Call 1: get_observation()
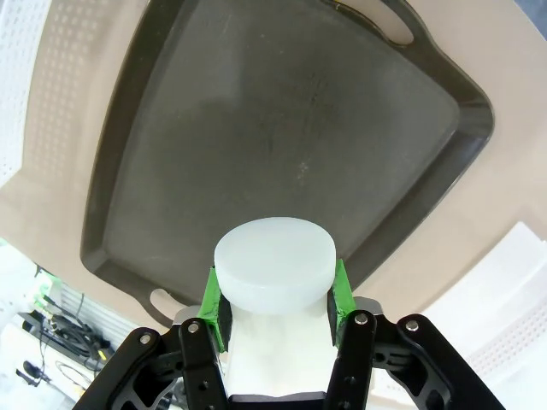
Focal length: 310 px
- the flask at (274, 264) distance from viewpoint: 12.5 cm
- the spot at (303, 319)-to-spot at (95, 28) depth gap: 8.6 cm
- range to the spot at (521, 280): 32.5 cm
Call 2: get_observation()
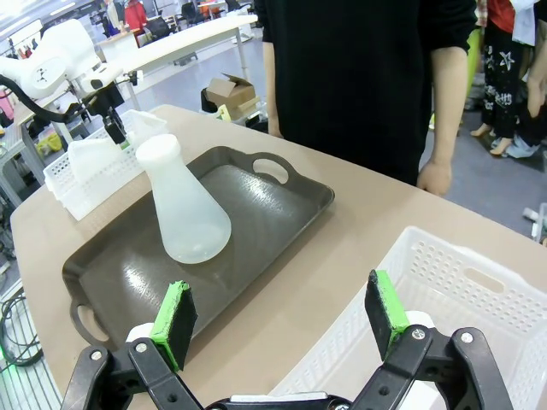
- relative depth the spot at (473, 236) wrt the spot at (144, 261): -7.1 cm
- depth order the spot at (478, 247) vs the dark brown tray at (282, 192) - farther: the dark brown tray at (282, 192)
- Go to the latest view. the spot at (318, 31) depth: 45.2 cm
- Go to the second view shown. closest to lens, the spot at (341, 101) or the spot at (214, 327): the spot at (214, 327)
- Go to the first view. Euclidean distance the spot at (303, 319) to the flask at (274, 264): 2.6 cm
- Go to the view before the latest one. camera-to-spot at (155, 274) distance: 36.1 cm
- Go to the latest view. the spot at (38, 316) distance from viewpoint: 39.9 cm
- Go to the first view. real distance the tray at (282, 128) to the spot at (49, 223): 33.0 cm
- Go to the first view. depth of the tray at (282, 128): 25.0 cm
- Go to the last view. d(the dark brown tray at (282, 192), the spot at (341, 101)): 20.1 cm
